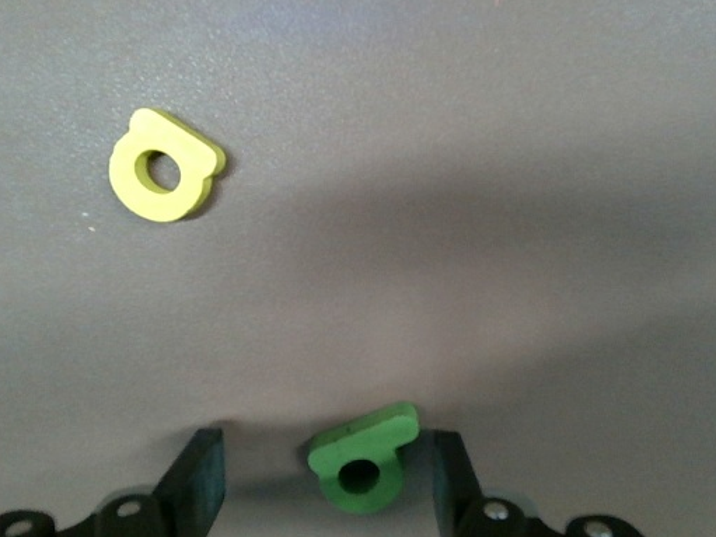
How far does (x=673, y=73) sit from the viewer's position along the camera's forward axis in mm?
134

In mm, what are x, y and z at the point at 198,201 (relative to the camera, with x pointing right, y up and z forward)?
(-41, 17, 138)

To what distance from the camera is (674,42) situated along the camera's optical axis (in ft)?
0.43

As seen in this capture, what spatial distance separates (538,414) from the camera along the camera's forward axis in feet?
0.50

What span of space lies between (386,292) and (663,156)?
81 millimetres

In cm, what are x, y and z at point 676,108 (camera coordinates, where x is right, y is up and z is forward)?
(8.1, 4.1, 13.5)

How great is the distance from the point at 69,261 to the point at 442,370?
108mm

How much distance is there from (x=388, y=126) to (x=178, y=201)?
0.187ft

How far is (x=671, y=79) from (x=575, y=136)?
2.8 cm

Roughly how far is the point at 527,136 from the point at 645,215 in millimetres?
38

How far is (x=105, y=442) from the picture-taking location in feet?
0.53

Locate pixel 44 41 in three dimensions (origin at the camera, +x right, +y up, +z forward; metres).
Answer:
(-0.081, 0.059, 0.140)

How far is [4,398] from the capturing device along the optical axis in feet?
0.52

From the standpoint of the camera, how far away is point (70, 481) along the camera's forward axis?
163mm

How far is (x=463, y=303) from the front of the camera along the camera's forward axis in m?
0.15

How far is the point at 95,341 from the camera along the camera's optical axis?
0.507 feet

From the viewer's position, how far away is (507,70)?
0.14m

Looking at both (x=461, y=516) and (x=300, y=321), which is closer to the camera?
(x=461, y=516)

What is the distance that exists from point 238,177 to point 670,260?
0.385 feet

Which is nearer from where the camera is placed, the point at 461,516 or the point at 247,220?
the point at 461,516
